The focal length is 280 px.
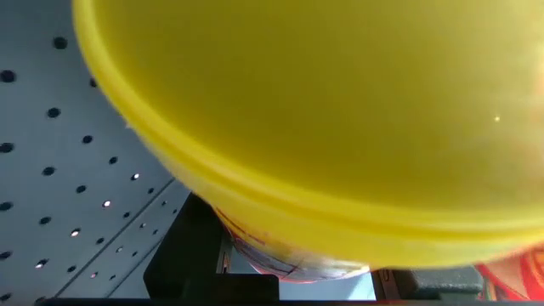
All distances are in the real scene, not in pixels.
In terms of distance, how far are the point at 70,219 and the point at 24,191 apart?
5.3 centimetres

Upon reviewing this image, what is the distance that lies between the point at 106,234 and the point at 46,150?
0.408 feet

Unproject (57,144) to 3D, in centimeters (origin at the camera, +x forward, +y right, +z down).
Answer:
(19.7, -15.4, -0.9)

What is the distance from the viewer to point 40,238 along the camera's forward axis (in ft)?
0.753

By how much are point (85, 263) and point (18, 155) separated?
153 mm

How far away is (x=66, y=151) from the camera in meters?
0.205

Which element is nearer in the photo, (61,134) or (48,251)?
(61,134)

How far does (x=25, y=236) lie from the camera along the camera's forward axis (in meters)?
0.219

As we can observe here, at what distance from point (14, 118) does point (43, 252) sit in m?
0.134

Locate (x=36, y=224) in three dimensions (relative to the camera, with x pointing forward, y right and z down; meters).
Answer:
(0.220, -0.189, 0.054)

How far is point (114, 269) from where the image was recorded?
1.065 feet

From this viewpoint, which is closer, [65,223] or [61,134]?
[61,134]

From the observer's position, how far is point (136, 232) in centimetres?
32.0

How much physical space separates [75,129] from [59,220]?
0.090 m

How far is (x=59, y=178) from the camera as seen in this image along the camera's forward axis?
213 millimetres

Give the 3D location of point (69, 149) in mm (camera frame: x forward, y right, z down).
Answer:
(205, -151, -6)

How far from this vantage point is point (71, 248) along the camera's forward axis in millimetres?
261

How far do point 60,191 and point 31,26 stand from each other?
0.130 meters

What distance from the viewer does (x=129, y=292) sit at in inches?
14.26

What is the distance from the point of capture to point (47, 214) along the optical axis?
223mm
